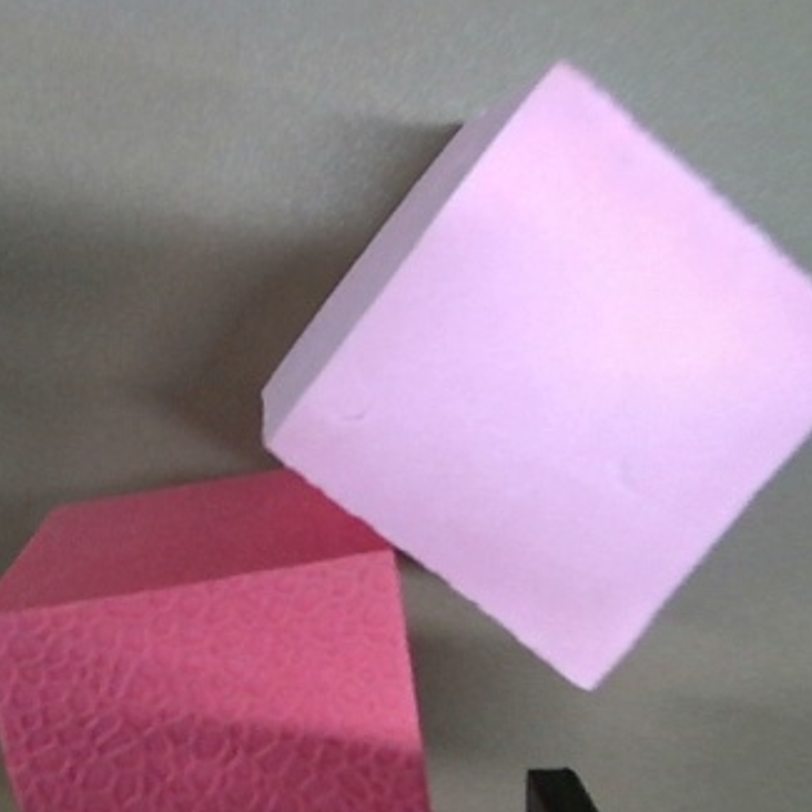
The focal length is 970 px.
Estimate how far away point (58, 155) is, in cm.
17.6
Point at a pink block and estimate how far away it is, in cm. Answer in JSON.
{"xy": [566, 362], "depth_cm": 12.5}
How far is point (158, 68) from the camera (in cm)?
17.4
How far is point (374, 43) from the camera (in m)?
0.17
